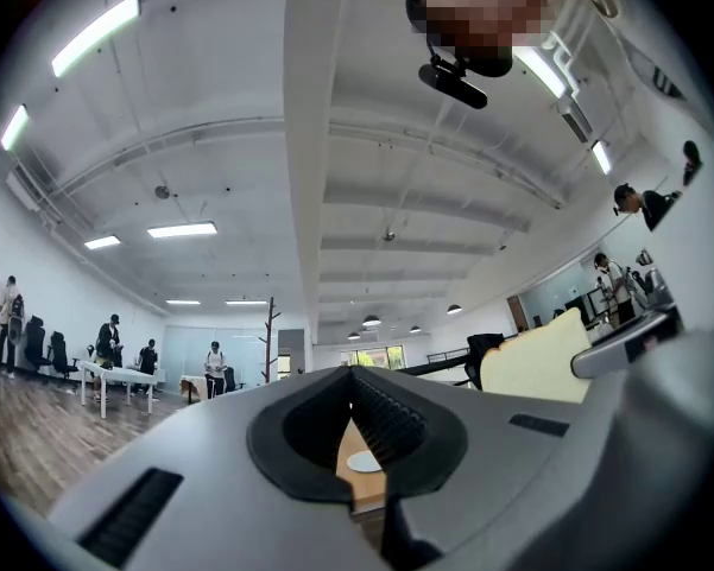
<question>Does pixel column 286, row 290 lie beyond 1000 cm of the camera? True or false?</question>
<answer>False</answer>
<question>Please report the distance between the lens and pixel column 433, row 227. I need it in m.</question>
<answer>4.188 m</answer>
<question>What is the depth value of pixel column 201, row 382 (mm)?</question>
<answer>3686 mm</answer>
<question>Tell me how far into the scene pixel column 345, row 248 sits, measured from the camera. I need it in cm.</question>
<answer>435.8 cm</answer>
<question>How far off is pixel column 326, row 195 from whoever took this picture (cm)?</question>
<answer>285.7 cm</answer>
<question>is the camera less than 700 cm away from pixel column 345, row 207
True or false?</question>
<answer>True</answer>
